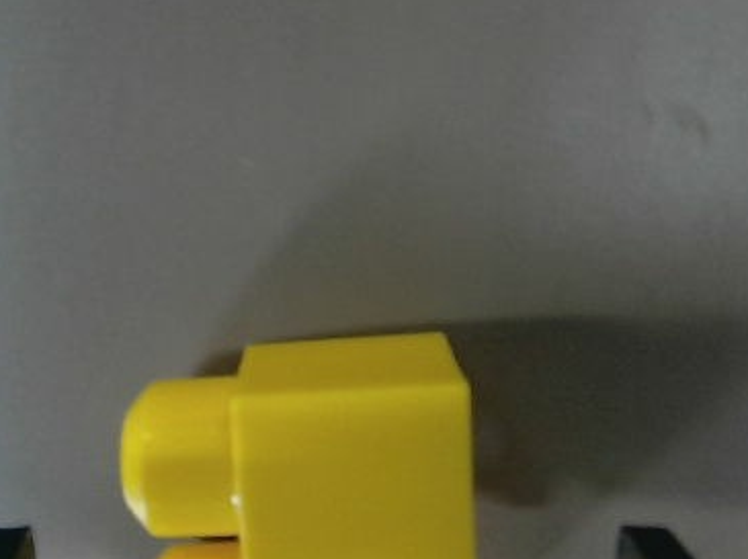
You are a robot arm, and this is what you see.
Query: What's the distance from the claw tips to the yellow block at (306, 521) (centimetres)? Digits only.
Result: 1.4
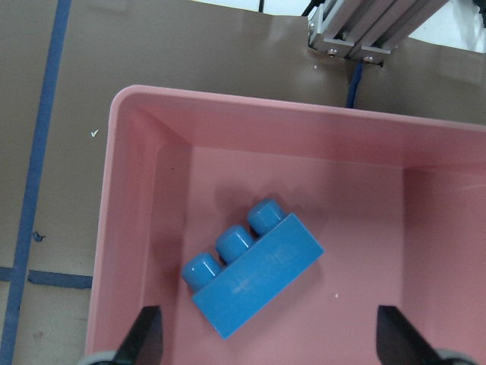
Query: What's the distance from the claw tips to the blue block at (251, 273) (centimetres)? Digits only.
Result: 9.0
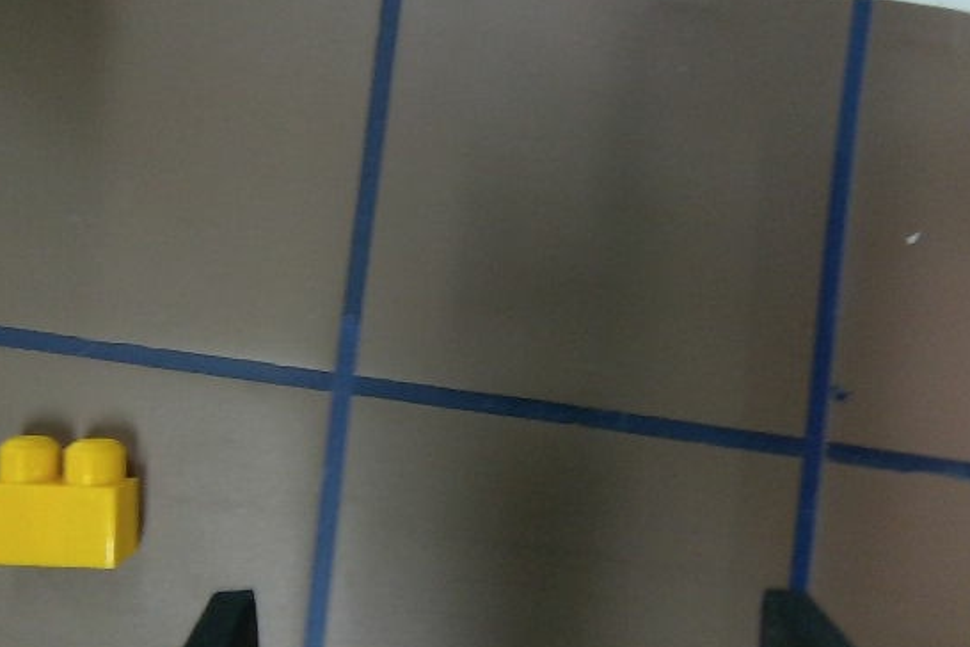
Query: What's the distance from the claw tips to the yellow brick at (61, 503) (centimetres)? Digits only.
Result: 29.4
